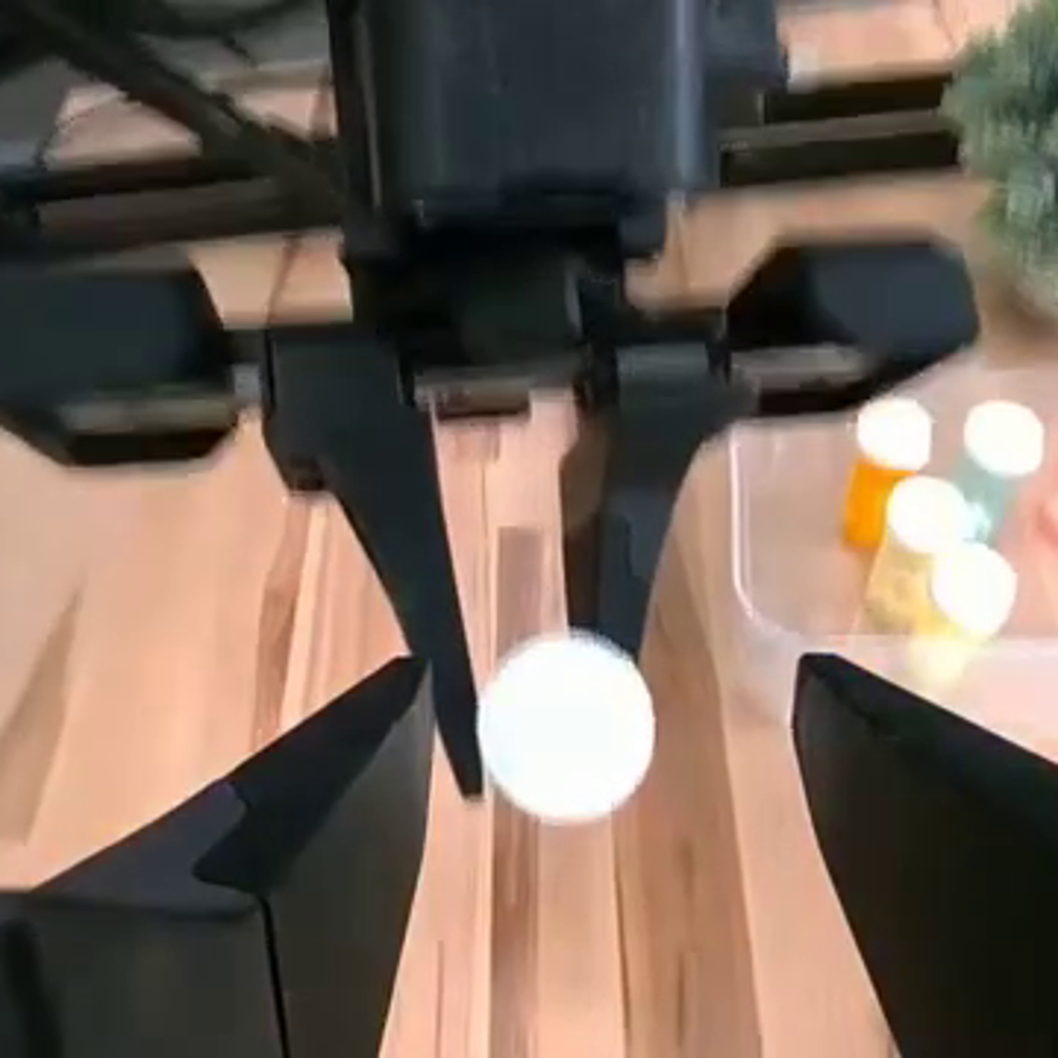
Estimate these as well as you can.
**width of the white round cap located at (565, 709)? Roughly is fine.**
3cm.

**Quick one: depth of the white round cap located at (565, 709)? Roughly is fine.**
14cm.

